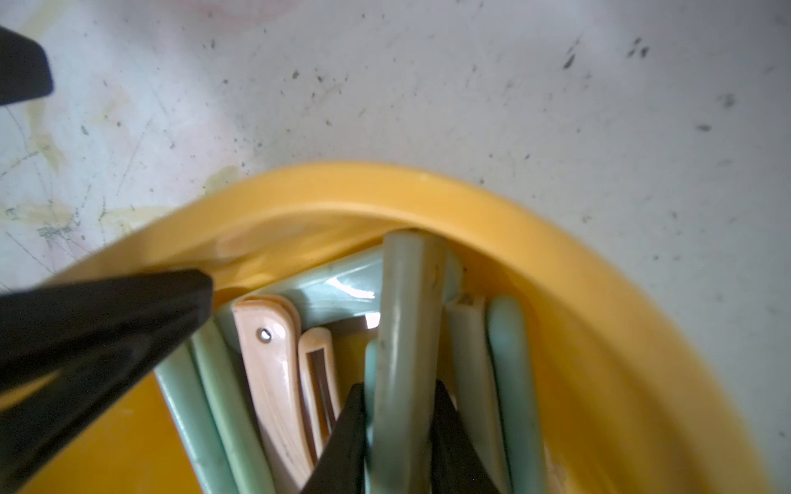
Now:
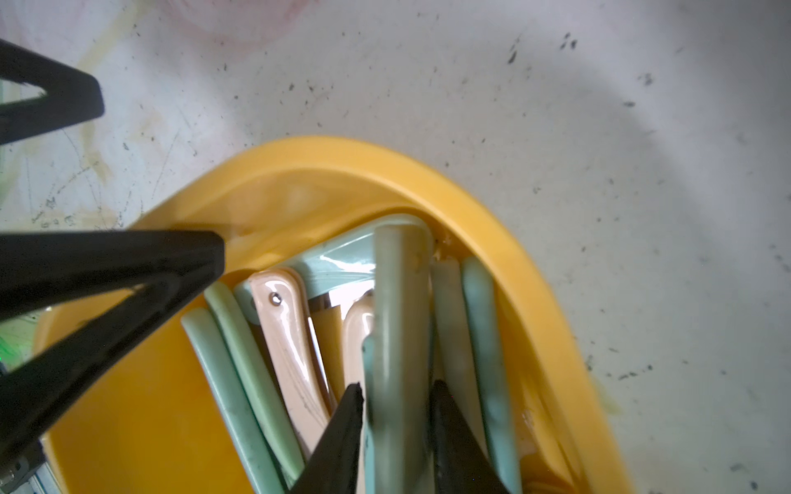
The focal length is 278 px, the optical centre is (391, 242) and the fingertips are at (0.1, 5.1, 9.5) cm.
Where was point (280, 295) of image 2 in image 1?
[270, 331]
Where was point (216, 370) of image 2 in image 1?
[192, 412]
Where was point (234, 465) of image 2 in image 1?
out of view
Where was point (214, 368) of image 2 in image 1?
[189, 409]
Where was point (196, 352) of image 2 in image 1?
[164, 392]
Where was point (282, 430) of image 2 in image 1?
[261, 485]
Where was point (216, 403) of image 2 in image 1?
[186, 453]
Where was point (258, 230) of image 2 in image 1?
[249, 257]
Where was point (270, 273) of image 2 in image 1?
[260, 304]
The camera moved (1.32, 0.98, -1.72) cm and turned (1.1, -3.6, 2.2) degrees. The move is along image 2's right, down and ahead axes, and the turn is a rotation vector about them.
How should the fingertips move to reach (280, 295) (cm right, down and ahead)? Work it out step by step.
Match in image 1: (270, 331)
Lens distortion: small
With the camera's turn undone = (270, 331) rotated by (-1.1, 3.6, -2.2) degrees = (293, 339)
Shift in y = 339 - 295 = 44 px
Pixels from centre = 339 - 242 = 97 px
Depth = (focal length * move down - pixels from centre * move ahead) / shift = (278 * 0.98 - 97 * (-1.72)) / 44 = (272.44 - (-166.84)) / 44 = 439.28 / 44 = 10.0 cm
Right of the camera = (x - centre x) * depth / focal length = (280 - 391) * 10.0 / 278 = -4.0 cm
Down from the camera = (y - centre y) * depth / focal length = (295 - 242) * 10.0 / 278 = 1.9 cm
From the fingertips = (right, down, depth) - fingertips = (-4.0, 1.9, 10.0) - (0.1, 5.1, 9.5) = (-4.1, -3.2, 0.5) cm
Would the fingertips close on that exact spot? no
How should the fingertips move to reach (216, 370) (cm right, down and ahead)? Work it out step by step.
Match in image 1: (192, 412)
Lens distortion: small
With the camera's turn undone = (192, 412) rotated by (-1.1, 3.6, -2.2) degrees = (222, 419)
Shift in y = 419 - 370 = 49 px
Pixels from centre = 419 - 242 = 177 px
Depth = (focal length * move down - pixels from centre * move ahead) / shift = (278 * 0.98 - 177 * (-1.72)) / 49 = (272.44 - (-304.44)) / 49 = 576.88 / 49 = 11.8 cm
Right of the camera: about -7.5 cm
Down from the camera: about 5.1 cm
From the fingertips = (right, down, depth) - fingertips = (-7.5, 5.1, 11.8) - (0.1, 5.1, 9.5) = (-7.6, 0.0, 2.3) cm
Would the fingertips close on that exact spot? no
